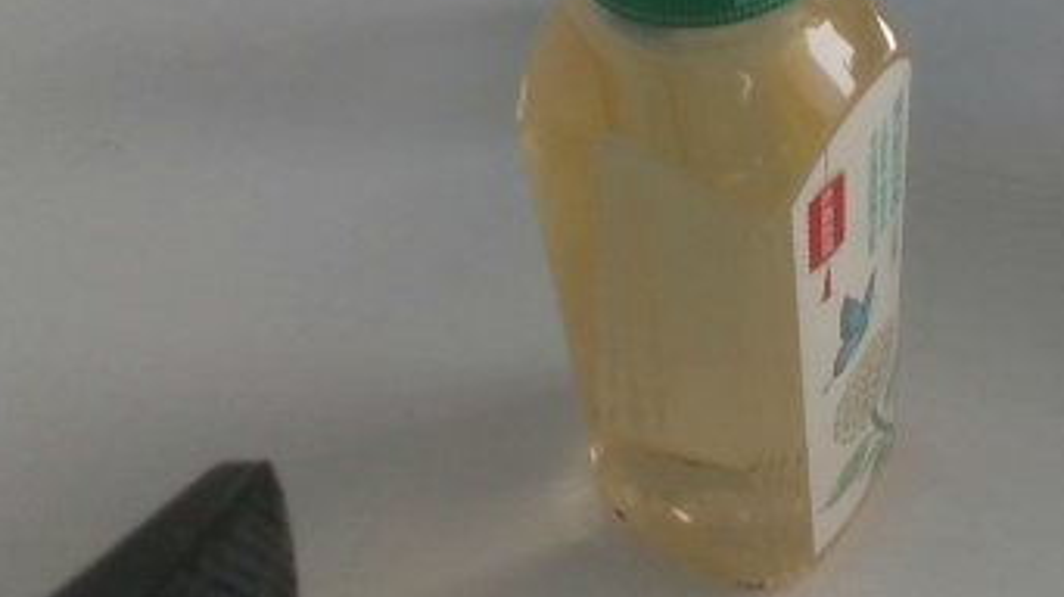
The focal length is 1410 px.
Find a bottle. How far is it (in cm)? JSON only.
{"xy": [710, 113], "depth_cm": 22.6}
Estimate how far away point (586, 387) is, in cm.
29.1
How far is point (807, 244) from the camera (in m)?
0.24
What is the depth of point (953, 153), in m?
0.42
